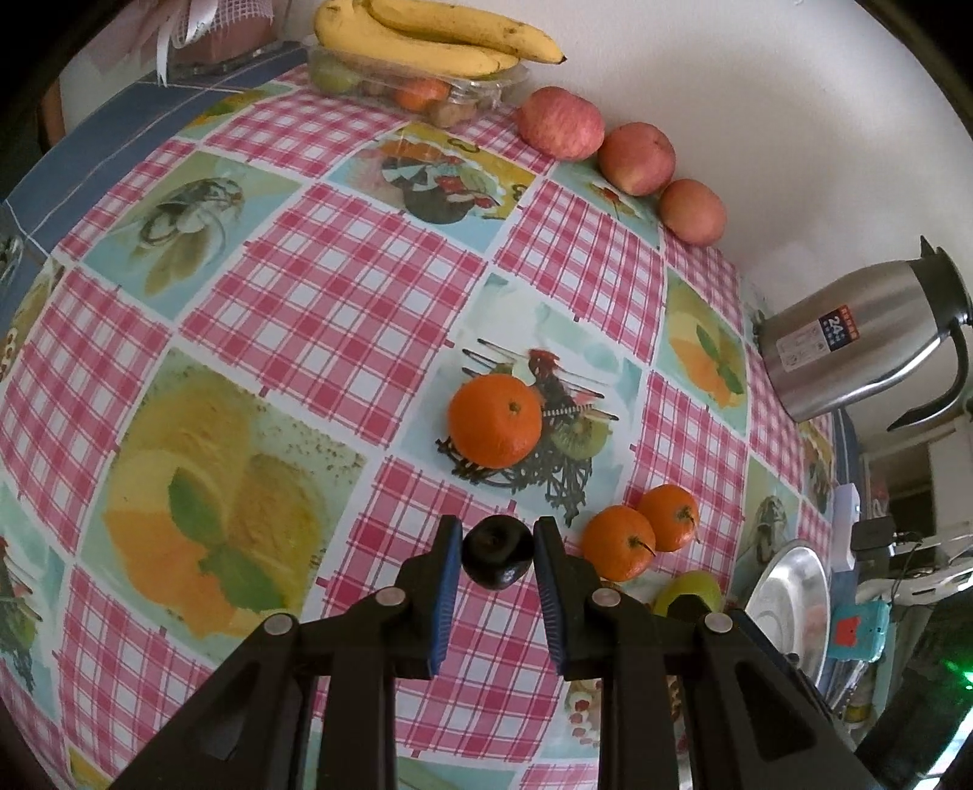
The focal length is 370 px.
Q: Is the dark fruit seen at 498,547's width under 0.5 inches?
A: no
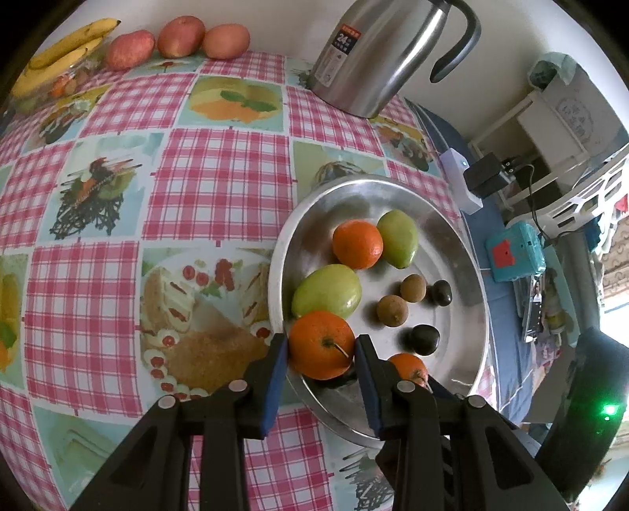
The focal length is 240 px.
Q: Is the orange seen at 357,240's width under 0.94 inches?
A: no
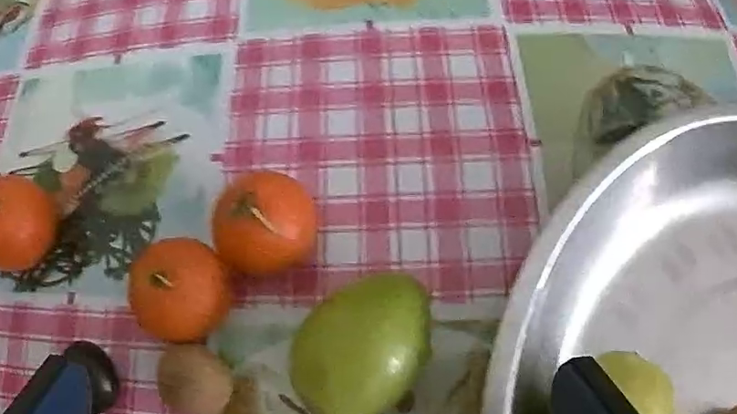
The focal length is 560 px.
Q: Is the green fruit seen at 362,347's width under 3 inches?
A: yes
